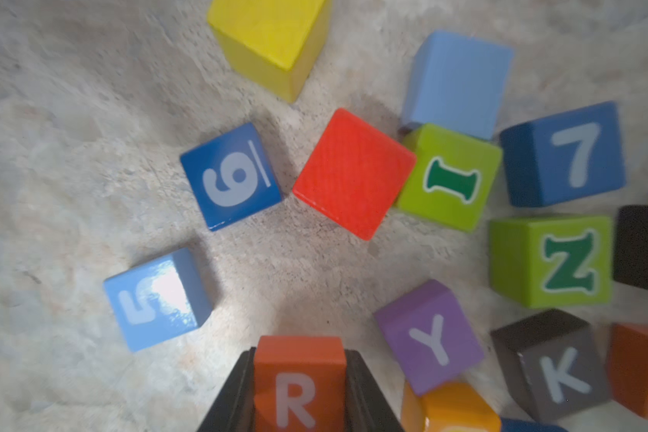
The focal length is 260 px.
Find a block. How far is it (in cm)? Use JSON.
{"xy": [563, 160], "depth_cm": 9.3}
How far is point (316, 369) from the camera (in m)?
0.079
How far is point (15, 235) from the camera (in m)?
0.118
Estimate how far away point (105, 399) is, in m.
0.122
